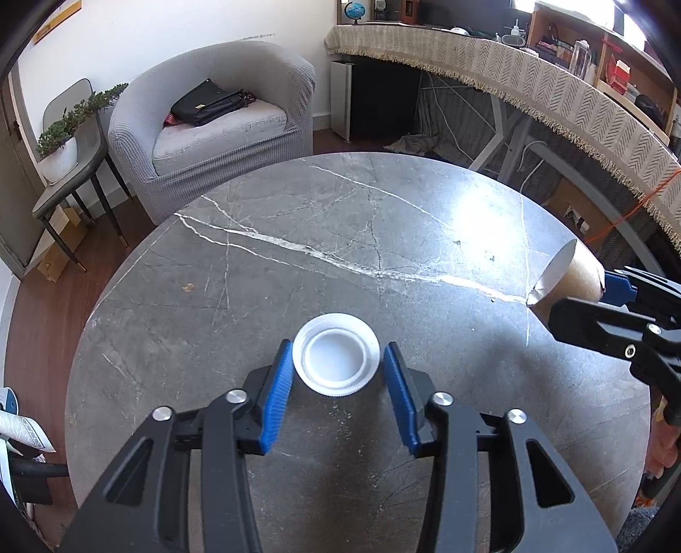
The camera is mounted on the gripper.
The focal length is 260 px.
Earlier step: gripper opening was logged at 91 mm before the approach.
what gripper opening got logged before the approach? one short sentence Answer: The gripper opening was logged at 91 mm.
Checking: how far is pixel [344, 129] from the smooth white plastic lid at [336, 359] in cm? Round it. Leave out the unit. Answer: 148
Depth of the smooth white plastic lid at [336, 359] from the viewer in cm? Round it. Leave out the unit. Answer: 12
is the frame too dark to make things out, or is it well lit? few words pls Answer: Well lit
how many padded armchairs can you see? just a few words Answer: One armchair
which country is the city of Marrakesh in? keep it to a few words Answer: Morocco
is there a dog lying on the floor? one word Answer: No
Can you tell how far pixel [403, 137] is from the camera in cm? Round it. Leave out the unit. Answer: 136
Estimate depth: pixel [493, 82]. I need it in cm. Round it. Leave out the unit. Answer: 50
